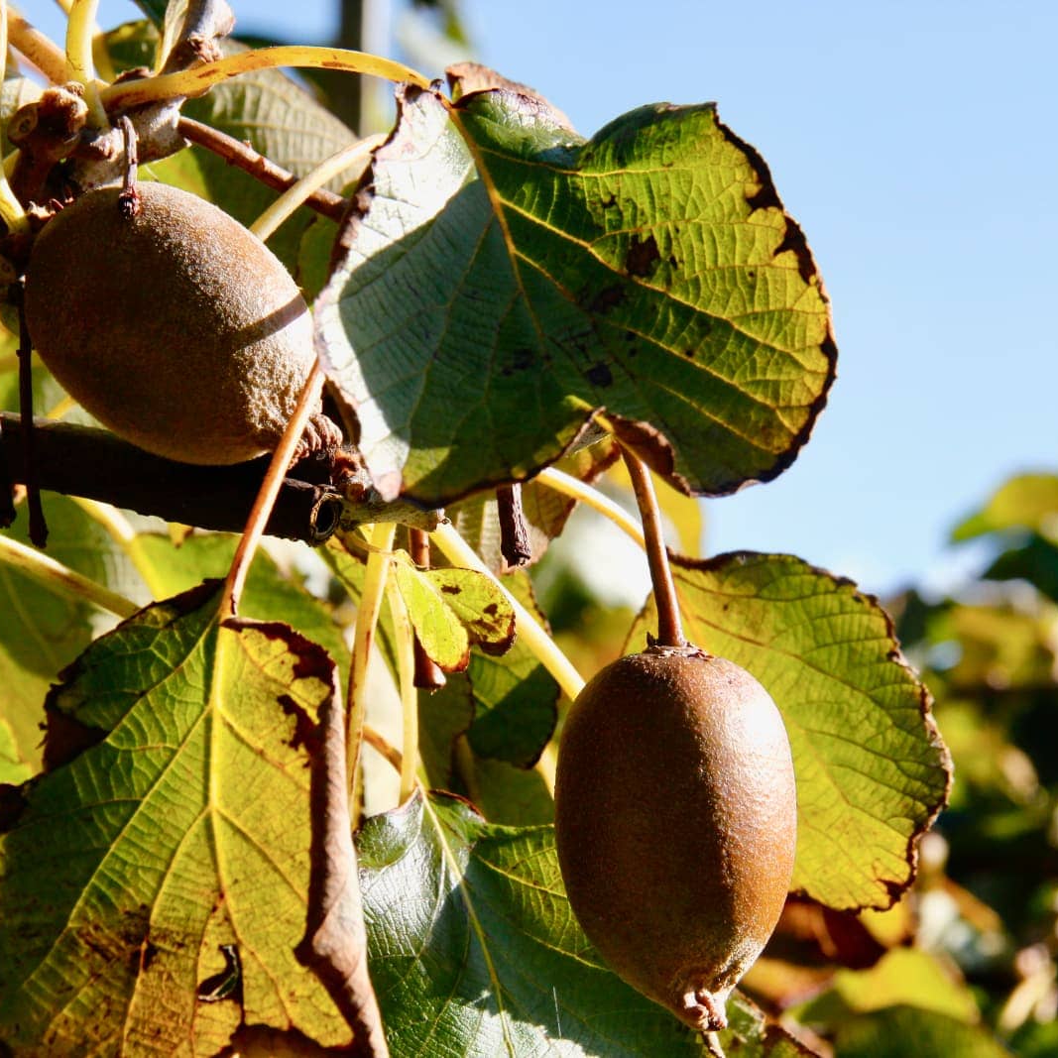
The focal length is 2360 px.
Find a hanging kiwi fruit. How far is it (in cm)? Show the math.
Position in the image: (678, 809)
Edges: (626, 452), (697, 1028)
Size in pixels = sqrt((697 - 626)^2 + (1028 - 452)^2) = 580 px
Physical size: about 10.2 cm
Depth = focal length * physical size / size in pixels = 2360 * 10.2 / 580 = 41.5 cm
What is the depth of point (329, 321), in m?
0.38
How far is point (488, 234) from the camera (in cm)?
42.4
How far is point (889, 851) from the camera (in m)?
0.52
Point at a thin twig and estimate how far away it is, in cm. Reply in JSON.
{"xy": [151, 478], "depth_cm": 44.1}
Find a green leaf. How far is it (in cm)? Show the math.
Position in the image: (573, 298)
Edges: (330, 280), (825, 317)
Size in pixels = sqrt((825 - 330)^2 + (317 - 280)^2) = 496 px
Physical size: about 8.7 cm
Depth = focal length * physical size / size in pixels = 2360 * 8.7 / 496 = 41.4 cm
